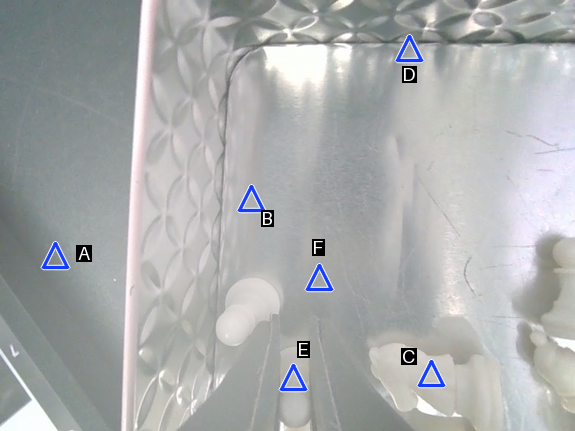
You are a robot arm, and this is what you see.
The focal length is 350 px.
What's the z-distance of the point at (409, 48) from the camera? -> Roughly 3.8 inches from the viewpoint.
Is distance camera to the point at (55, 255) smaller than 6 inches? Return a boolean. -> True
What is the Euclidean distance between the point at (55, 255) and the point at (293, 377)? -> Approximately 3.6 inches.
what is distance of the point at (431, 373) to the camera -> That's 3.6 inches.
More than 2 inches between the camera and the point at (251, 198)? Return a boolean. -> True
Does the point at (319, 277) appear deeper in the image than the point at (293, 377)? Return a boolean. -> True
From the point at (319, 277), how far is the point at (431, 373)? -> Approximately 1.5 inches.
